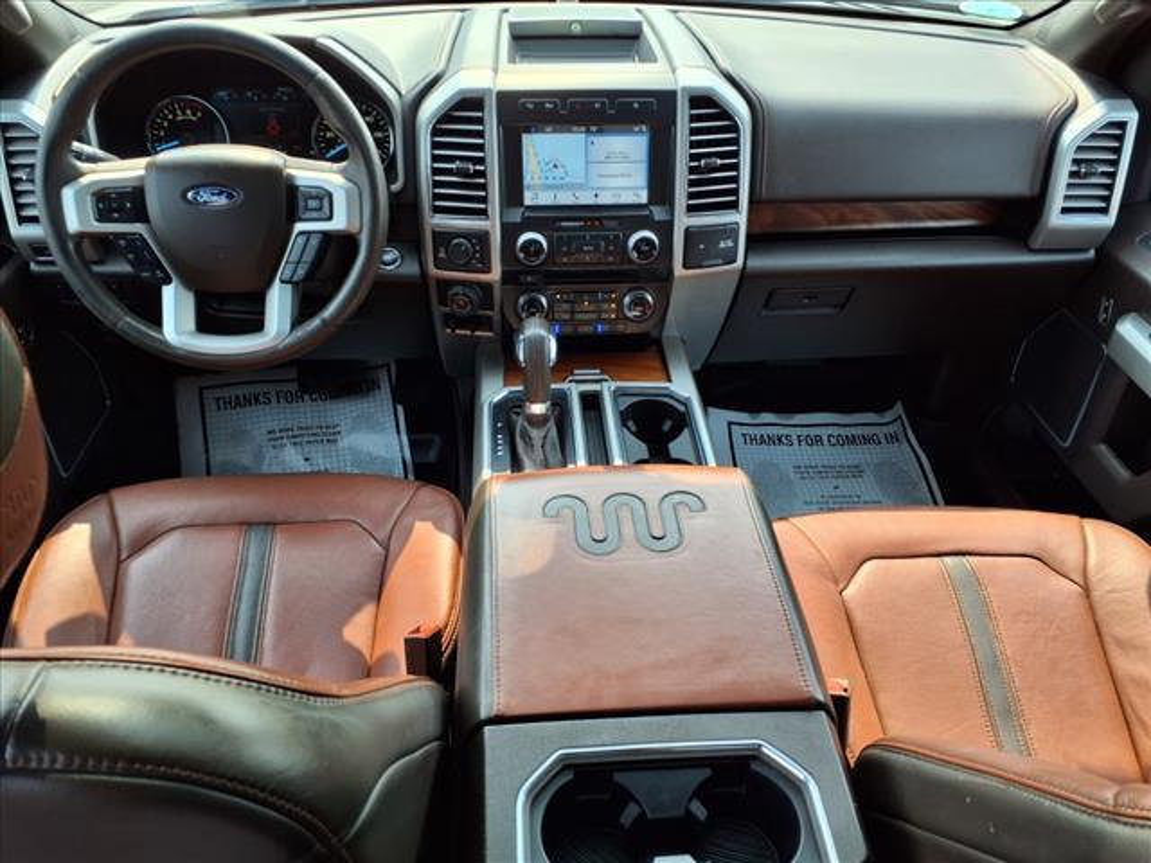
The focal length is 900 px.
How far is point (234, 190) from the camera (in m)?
0.990
